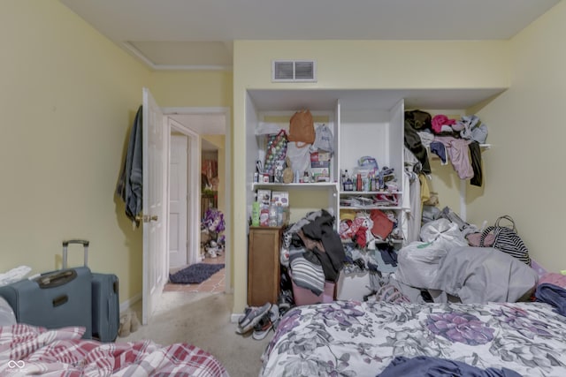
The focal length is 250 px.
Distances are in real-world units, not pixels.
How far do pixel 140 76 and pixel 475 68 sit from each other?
328cm

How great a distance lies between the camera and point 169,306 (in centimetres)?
266

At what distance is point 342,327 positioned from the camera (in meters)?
1.21

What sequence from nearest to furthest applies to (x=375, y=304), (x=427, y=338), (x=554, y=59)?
1. (x=427, y=338)
2. (x=375, y=304)
3. (x=554, y=59)

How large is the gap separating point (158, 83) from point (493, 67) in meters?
3.36

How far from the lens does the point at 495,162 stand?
239cm

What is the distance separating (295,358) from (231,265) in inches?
83.4

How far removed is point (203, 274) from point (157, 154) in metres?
1.85

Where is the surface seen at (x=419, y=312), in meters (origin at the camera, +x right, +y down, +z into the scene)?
(0.74, 0.67, 1.37)

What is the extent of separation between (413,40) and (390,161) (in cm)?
117

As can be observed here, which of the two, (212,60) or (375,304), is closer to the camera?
(375,304)

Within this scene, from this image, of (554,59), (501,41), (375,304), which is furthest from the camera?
(501,41)

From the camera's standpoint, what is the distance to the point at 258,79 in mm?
2277

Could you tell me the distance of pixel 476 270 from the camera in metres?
1.83

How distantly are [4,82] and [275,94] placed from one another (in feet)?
6.04

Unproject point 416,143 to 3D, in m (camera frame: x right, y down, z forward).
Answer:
(1.34, -0.45, 2.54)

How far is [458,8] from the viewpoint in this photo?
1819 mm

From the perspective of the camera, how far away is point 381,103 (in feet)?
8.73

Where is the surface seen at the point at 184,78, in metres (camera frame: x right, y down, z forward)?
(-1.13, -1.27, 2.92)

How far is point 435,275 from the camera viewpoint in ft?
7.06

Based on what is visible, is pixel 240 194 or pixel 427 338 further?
pixel 240 194

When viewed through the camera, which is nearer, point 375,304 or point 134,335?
point 375,304

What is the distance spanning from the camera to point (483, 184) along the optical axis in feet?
8.36
